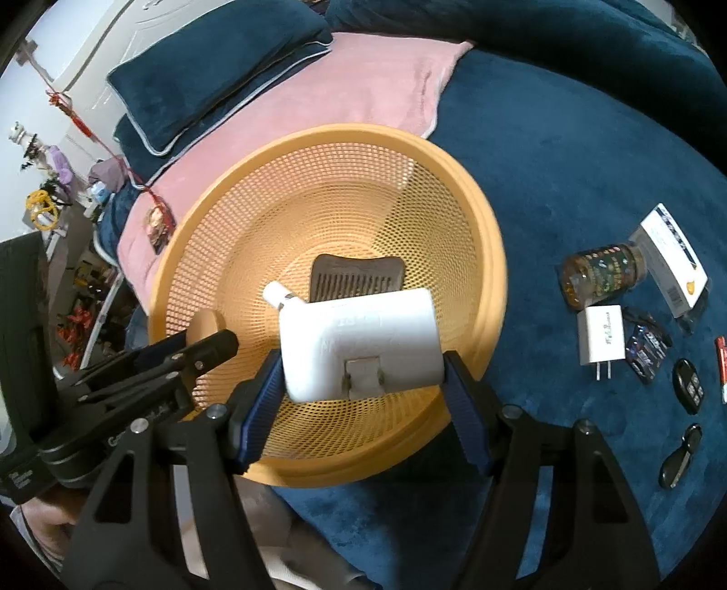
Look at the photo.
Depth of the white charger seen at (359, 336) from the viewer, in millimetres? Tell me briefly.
The camera is 105 millimetres from the white charger seen at (359, 336).
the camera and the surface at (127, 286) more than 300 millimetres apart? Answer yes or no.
yes
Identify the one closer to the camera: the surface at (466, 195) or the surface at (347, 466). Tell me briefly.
That's the surface at (347, 466).
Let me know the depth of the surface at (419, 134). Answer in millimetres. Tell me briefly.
320 millimetres or so.
